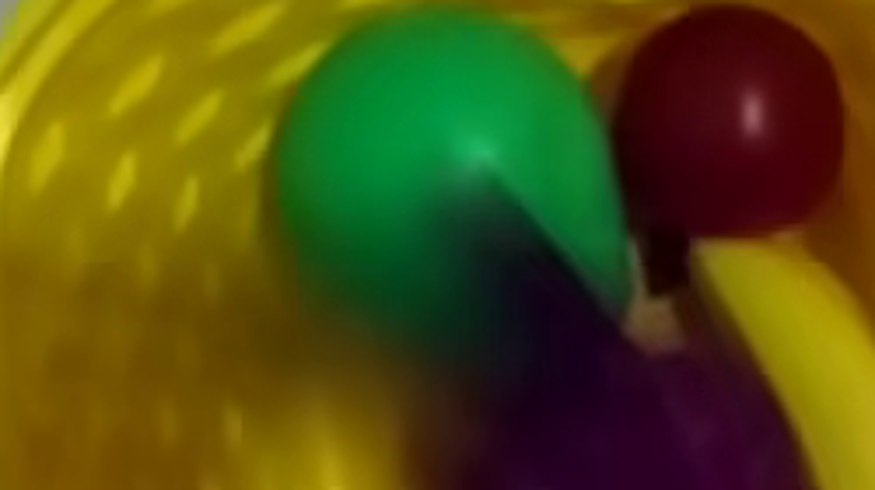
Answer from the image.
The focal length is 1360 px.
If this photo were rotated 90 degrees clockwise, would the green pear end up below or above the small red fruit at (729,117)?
above
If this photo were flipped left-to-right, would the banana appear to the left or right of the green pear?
left
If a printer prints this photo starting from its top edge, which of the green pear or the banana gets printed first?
the green pear
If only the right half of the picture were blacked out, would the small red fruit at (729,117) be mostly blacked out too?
yes
